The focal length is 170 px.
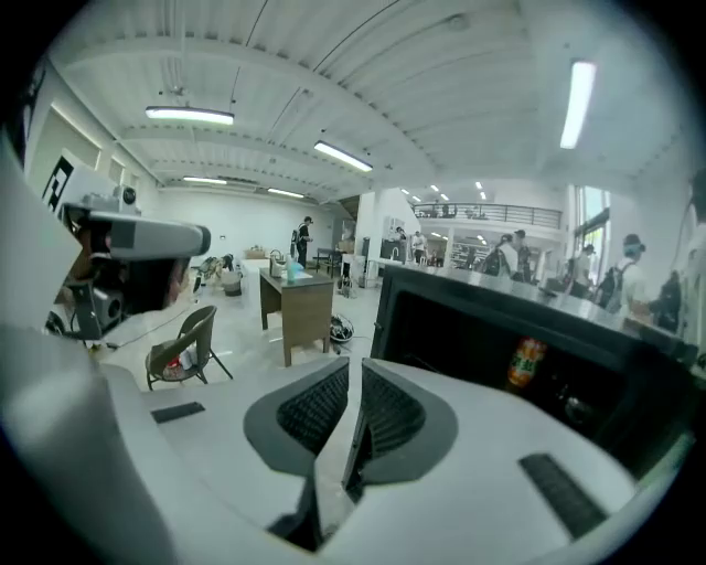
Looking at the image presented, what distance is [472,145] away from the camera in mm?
1800

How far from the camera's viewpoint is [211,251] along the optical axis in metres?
4.33

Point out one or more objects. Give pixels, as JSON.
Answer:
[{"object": "bottle", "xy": [527, 362]}]

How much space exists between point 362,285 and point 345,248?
4.556 ft

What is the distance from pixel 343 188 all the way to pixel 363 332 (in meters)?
4.32

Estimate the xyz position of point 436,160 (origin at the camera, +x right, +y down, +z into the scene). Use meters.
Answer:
(1.512, -2.213, 2.543)

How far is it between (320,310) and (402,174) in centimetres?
357.9

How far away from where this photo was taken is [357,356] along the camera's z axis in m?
1.66

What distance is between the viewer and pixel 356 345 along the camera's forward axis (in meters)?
1.85

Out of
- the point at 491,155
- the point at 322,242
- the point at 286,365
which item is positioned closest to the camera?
the point at 286,365

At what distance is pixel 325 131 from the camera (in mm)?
2118

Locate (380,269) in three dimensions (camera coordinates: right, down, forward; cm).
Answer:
(65.0, -24.8, 429.0)

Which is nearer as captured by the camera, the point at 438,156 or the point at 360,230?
the point at 438,156

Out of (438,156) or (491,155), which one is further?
(438,156)

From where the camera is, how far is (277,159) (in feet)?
10.07

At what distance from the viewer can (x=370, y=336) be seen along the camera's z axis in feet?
6.83

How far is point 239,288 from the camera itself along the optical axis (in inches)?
111.30

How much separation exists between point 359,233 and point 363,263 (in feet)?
3.29
